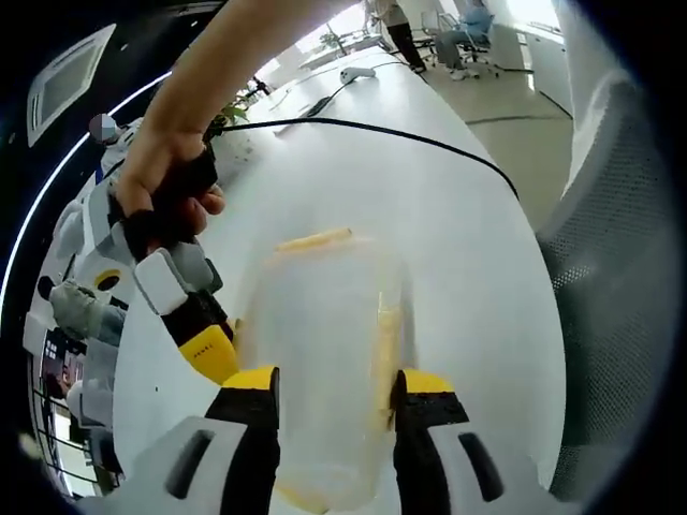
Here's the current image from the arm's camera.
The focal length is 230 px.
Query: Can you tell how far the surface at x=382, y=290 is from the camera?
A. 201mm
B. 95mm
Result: A
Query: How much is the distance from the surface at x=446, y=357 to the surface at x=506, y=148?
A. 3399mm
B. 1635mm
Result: B
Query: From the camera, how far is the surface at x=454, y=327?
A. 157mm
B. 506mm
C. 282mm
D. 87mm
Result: A
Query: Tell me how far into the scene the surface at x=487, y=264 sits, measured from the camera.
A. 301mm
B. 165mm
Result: B
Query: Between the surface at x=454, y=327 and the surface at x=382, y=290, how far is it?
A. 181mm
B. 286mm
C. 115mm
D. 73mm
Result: D
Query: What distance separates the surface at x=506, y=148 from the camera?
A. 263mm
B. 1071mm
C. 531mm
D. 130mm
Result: B
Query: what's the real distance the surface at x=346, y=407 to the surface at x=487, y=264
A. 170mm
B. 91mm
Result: A
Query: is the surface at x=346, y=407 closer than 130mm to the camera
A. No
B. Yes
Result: A
